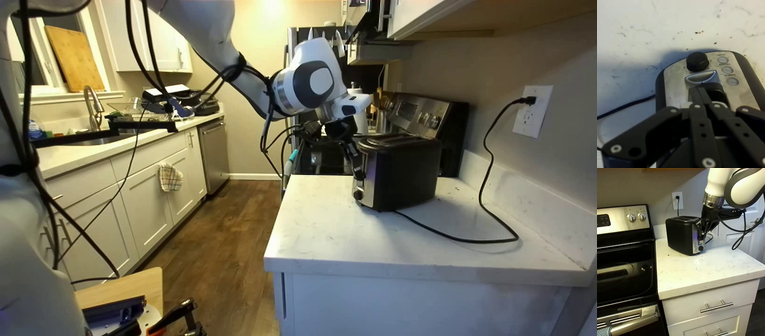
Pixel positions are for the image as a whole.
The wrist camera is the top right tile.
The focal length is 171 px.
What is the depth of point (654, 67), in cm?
27.1
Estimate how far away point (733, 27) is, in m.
0.231
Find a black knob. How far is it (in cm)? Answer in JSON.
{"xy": [697, 61], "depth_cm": 21.1}
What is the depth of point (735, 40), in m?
0.244
